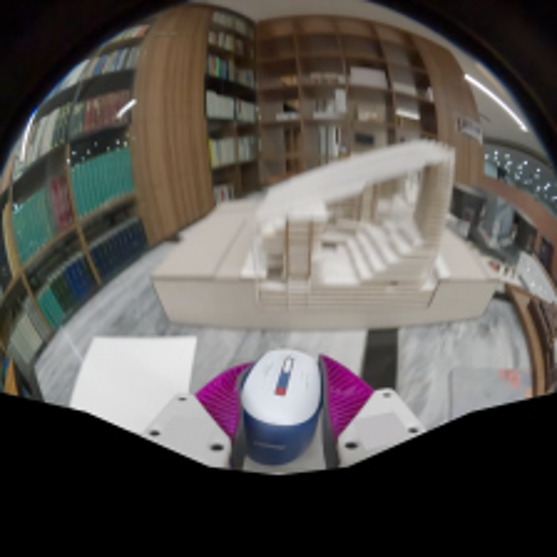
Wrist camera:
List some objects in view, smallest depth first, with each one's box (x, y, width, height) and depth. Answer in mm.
1. white architectural model: [154, 142, 341, 186], 282 mm
2. teal book: [112, 149, 12, 50], 944 mm
3. wooden bookshelf: [204, 10, 57, 189], 2159 mm

